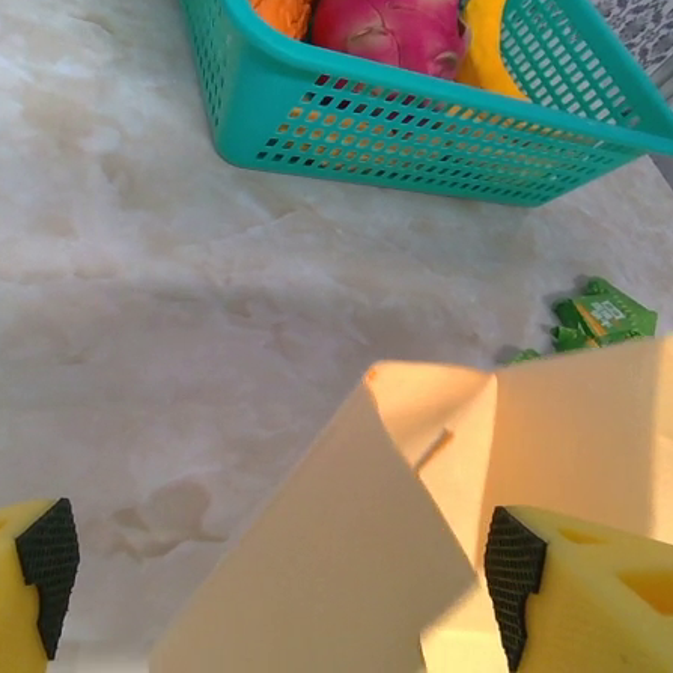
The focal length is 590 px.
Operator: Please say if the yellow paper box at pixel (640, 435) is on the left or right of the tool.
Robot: Right
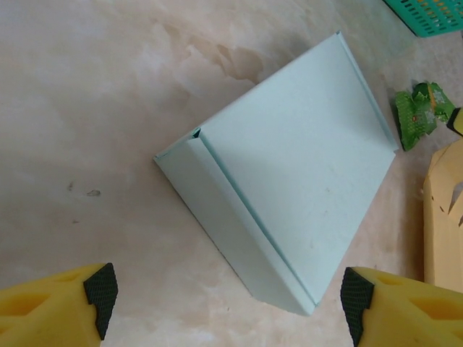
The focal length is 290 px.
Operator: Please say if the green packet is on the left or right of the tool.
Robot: Right
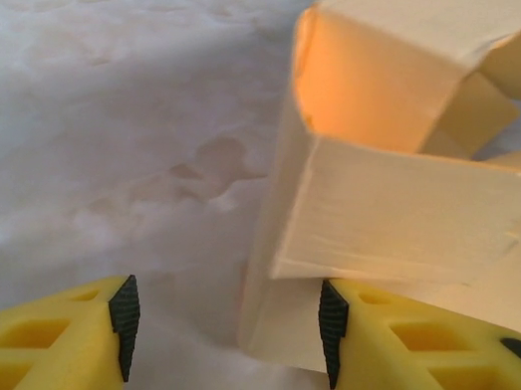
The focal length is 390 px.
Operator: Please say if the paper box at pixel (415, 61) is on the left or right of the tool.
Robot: Right
